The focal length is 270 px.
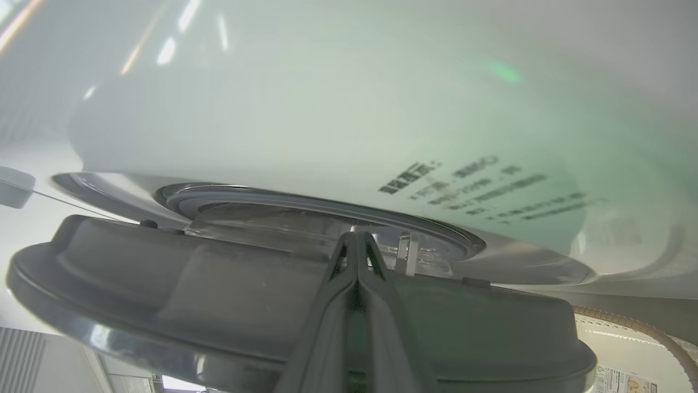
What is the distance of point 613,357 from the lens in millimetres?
389

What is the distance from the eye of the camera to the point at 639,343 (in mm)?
364
